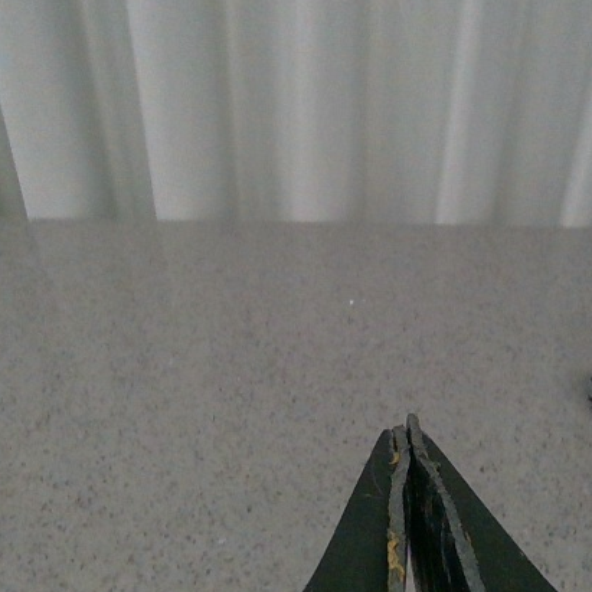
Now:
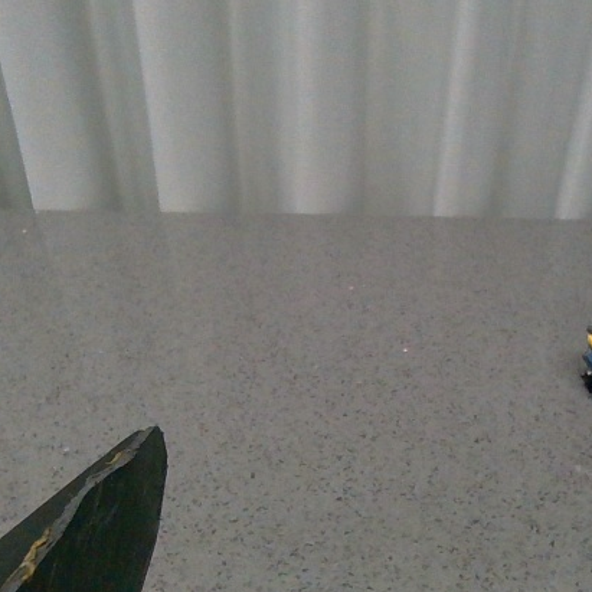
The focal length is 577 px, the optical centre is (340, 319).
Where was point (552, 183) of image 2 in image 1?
[557, 190]
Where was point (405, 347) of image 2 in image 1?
[407, 367]
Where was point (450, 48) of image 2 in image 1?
[452, 52]
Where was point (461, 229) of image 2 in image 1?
[464, 238]
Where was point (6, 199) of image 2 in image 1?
[0, 206]
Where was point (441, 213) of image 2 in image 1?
[443, 221]
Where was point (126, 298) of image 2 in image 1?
[120, 314]
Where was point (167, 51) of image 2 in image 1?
[163, 56]
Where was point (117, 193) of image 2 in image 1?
[112, 200]
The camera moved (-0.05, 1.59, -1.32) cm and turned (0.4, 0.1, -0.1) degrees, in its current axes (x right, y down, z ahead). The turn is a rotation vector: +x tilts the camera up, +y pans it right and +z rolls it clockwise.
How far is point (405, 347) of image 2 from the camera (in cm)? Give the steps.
Match in image 1: (407, 367)
Lens distortion: small
Corrected for the turn = (407, 367) rotated by (-0.4, -0.1, 0.1) degrees = (406, 371)
Shift in y = 371 − 347 = 24 px
Pixels from centre = 371 − 319 = 52 px
Depth = (focal length × move down − pixels from centre × move ahead) / shift = (577 × 1.59 − 52 × (-1.32)) / 24 = (917.43 − (-68.64)) / 24 = 986.07 / 24 = 41.1 cm
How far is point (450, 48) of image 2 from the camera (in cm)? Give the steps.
Match in image 1: (452, 52)
Lens distortion: small
Corrected for the turn = (452, 52) rotated by (-0.4, -0.1, 0.1) degrees = (451, 57)
Shift in y = 57 − 48 = 9 px, too small to triangulate
Depth by eye ≈ 59.1 cm
